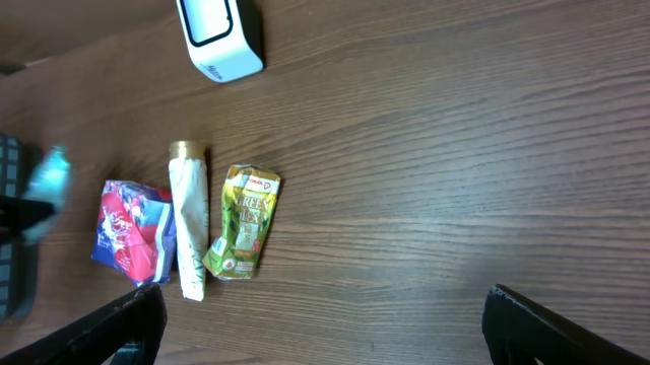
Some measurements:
<question>At what distance from the camera does the green sachet located at 244,233 appear? Reply in plain English.</question>
<answer>Somewhere near 15.3 inches.</answer>
<question>In this picture, how far from the camera is pixel 358,238? Reply in plain English.</question>
<answer>It's about 14.7 inches away.</answer>
<question>What's the straight distance from the green sachet located at 244,233 over to pixel 150,173? Reply in plain English.</question>
<answer>I'd say 9.5 inches.</answer>
<question>Camera-to-pixel 150,173 range? Reply in plain English.</question>
<answer>Around 20.8 inches.</answer>
<question>Pixel 472,125 — depth? Reply in plain English.</question>
<answer>About 13.5 inches from the camera.</answer>
<question>Pixel 364,292 is how far from the camera? Reply in plain English.</question>
<answer>Roughly 14.3 inches from the viewpoint.</answer>
<question>Find the distance between pixel 466,230 and the camera. Reply in plain English.</question>
<answer>Its depth is about 13.0 inches.</answer>
<question>What is the depth value of pixel 605,84? Reply in plain English.</question>
<answer>11.8 inches.</answer>
